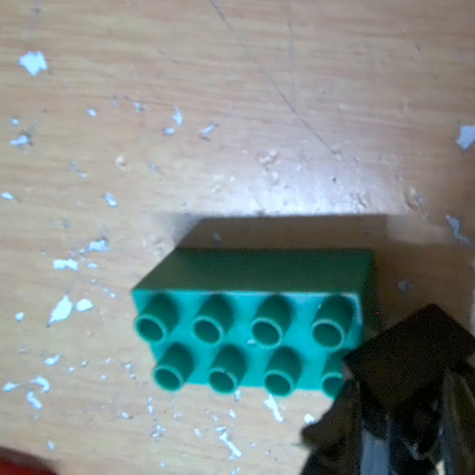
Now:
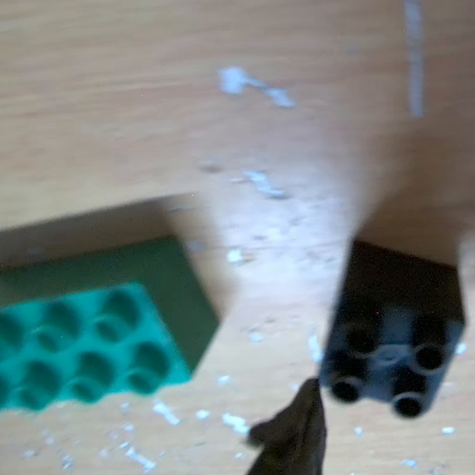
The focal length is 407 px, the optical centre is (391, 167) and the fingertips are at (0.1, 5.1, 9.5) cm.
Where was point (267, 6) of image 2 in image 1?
out of view
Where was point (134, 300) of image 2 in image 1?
[354, 310]
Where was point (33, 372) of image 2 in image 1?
[227, 355]
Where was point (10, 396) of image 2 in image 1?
[196, 372]
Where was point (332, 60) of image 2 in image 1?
out of view
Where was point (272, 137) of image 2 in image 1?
out of view
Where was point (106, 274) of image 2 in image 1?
[302, 276]
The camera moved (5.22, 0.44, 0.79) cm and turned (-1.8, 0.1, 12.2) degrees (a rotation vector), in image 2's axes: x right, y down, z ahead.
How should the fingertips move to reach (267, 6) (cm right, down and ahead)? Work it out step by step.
In image 1: out of view, so can't triangulate
Depth by eye: about 8.6 cm
Right of the camera: about -2.6 cm
Down from the camera: about -3.2 cm
From the fingertips = (right, down, depth) - fingertips = (-2.6, -3.2, 8.6) - (0.1, 5.1, 9.5) = (-2.7, -8.3, -0.9) cm
Would closing now pinch that exact spot? no
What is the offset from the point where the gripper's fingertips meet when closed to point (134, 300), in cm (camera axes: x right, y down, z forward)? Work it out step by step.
In image 1: (354, 310)
Lens distortion: small
Without the rotation = (354, 310) rotated by (1.8, -0.1, -12.2) degrees = (383, 300)
Disparity in x = 383 - 134 = 249 px
Pixels from centre = 383 - 391 = -8 px
Depth = (focal length * move right - pixels from centre * move ahead) / disparity = (407 * 5.22 - (-8) * 0.79) / 249 = (2124.54 - (-6.32)) / 249 = 2130.86 / 249 = 8.6 cm
Right of the camera: about -5.4 cm
Down from the camera: about 2.6 cm
From the fingertips = (right, down, depth) - fingertips = (-5.4, 2.6, 8.6) - (0.1, 5.1, 9.5) = (-5.5, -2.5, -0.9) cm
Would closing now pinch that exact spot? no
